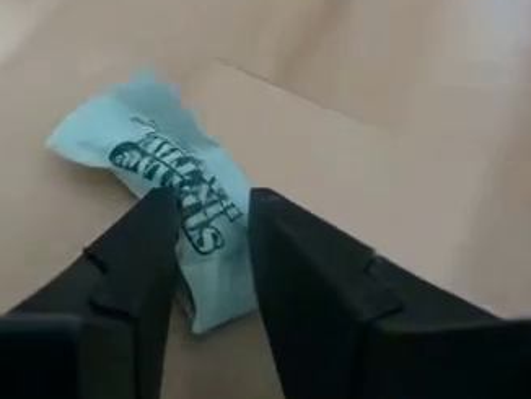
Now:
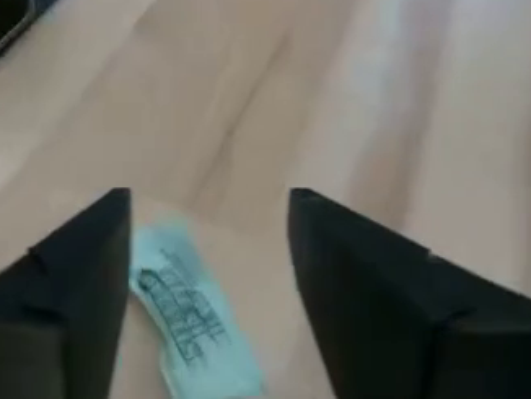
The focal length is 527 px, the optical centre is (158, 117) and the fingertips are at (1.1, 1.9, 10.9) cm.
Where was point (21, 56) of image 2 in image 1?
out of view
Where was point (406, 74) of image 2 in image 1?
out of view
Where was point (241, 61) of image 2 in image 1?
out of view
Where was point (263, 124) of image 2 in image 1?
out of view
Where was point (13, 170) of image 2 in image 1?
[30, 28]
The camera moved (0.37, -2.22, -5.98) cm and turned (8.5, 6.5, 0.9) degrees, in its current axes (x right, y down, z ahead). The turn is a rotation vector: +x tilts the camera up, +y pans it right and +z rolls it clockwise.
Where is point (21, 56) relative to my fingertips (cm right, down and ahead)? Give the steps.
Same point in image 1: out of view, so can't triangulate
Depth ~ 23.6 cm
Right of the camera = (x - centre x) * depth / focal length = (21 - 158) * 23.6 / 527 = -6.1 cm
Down from the camera = (y - centre y) * depth / focal length = (56 - 117) * 23.6 / 527 = -2.7 cm
Offset = (right, down, depth) - fingertips = (-6.1, -2.7, 23.6) - (1.1, 1.9, 10.9) = (-7.2, -4.6, 12.7) cm
Would the fingertips close on that exact spot? no
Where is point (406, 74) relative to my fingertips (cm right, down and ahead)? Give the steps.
Same point in image 1: out of view, so can't triangulate
Depth ~ 23.6 cm
Right of the camera = (x - centre x) * depth / focal length = (406 - 158) * 23.6 / 527 = 11.1 cm
Down from the camera = (y - centre y) * depth / focal length = (74 - 117) * 23.6 / 527 = -1.9 cm
Offset = (right, down, depth) - fingertips = (11.1, -1.9, 23.6) - (1.1, 1.9, 10.9) = (10.0, -3.8, 12.7) cm
Would the fingertips close on that exact spot? no
